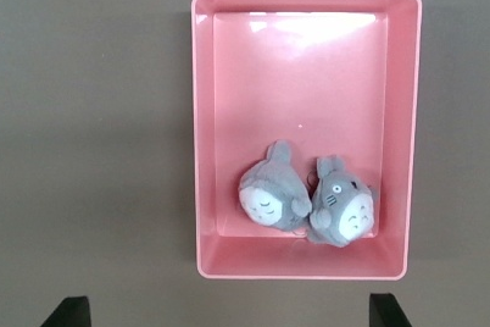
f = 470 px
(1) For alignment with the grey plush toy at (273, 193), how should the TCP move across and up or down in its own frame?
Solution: 1.1 inches to the right, 2.3 inches down
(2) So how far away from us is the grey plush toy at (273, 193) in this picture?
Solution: approx. 21.7 inches
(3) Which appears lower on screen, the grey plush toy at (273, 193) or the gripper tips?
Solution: the gripper tips
